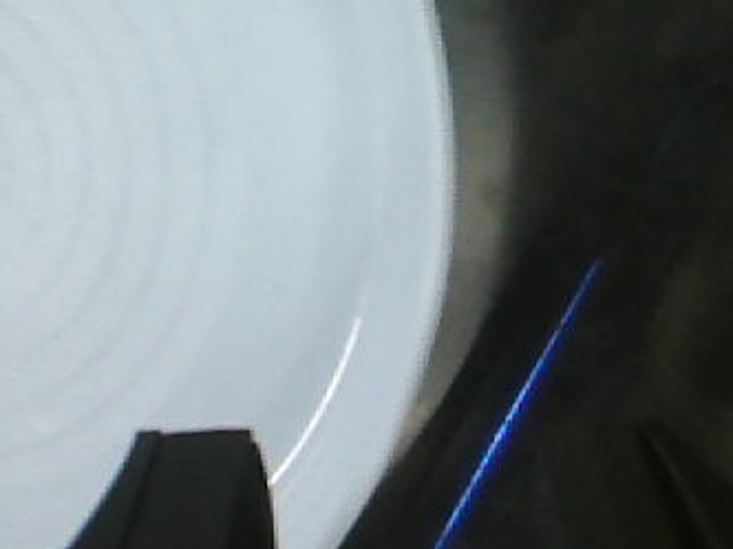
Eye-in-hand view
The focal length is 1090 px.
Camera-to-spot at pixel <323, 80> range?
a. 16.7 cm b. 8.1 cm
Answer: a.
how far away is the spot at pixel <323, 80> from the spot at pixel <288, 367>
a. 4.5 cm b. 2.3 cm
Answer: a.
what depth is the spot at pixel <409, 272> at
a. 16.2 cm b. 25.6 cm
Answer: a.
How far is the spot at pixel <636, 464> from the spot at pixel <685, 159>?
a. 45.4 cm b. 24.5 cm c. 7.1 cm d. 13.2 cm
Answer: c.
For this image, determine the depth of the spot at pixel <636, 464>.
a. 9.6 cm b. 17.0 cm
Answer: a.
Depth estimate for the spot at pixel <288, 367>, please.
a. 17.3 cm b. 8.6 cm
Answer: a.
